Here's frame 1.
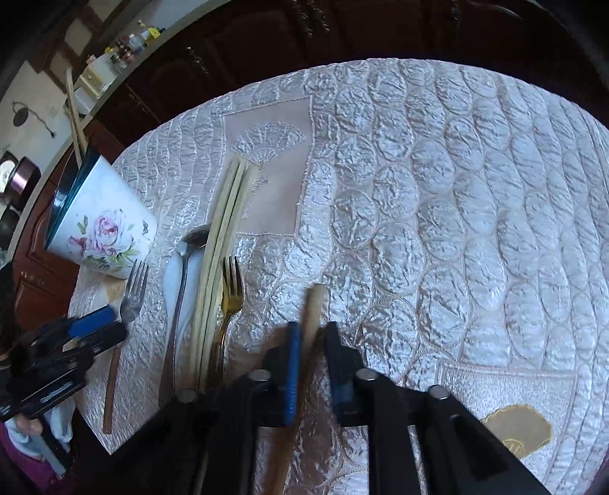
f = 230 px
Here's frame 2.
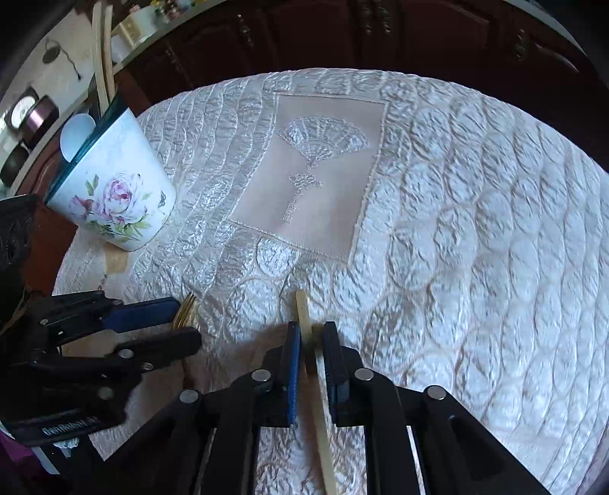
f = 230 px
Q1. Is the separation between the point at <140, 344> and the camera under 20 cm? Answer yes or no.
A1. Yes

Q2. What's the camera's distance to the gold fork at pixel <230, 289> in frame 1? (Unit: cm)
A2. 15.3 cm

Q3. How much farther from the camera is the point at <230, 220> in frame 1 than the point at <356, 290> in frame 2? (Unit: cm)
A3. 5.0 cm

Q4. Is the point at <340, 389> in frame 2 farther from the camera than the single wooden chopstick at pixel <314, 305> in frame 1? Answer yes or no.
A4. No

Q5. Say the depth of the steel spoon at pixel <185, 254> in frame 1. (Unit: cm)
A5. 17.9 cm

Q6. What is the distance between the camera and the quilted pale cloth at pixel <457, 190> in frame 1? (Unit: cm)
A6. 12.4 cm

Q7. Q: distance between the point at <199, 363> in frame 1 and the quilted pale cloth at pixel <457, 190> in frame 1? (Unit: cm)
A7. 20.4 cm

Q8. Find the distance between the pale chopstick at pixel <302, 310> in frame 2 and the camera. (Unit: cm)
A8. 12.8 cm

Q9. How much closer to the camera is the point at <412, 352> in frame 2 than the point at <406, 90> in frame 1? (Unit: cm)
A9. 2.3 cm

